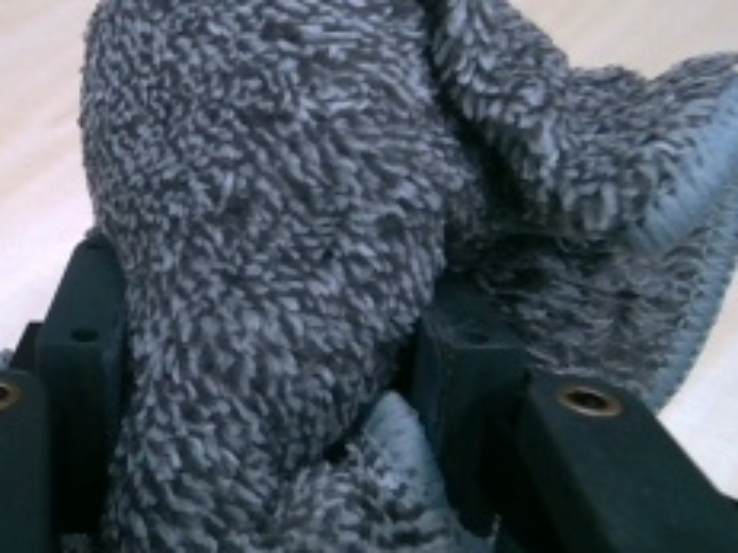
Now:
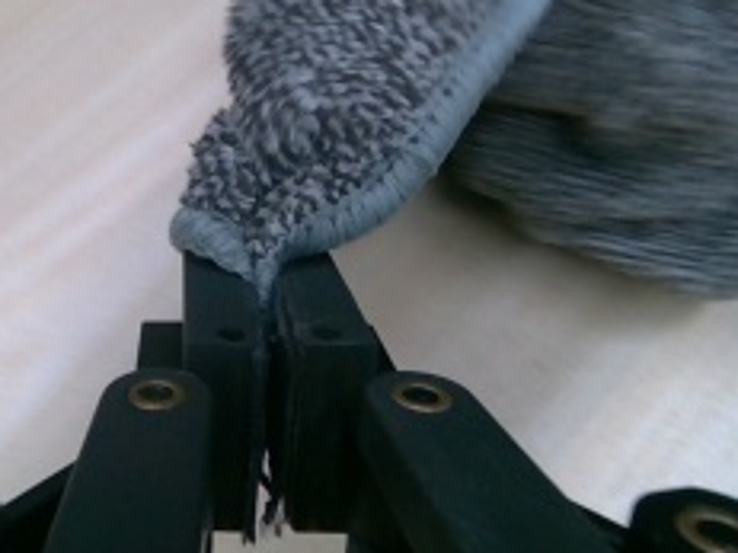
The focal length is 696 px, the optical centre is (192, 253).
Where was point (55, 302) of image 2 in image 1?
out of view
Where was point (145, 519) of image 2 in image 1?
on the gripper
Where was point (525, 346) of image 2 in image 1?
out of view
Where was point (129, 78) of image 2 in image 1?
hidden
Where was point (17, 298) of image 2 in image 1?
out of view
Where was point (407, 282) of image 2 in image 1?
out of view
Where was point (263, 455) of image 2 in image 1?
on the gripper
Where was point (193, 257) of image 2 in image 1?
on the gripper
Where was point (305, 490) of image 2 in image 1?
on the gripper
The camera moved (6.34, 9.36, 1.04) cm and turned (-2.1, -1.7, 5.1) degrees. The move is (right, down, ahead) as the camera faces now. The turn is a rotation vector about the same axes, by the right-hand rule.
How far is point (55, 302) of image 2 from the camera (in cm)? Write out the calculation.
In image 1: out of view, so can't triangulate
Depth by eye ≈ 17.7 cm
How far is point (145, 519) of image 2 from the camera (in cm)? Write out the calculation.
In image 1: it moves with the camera, so can't triangulate
Depth by eye ≈ 5.7 cm
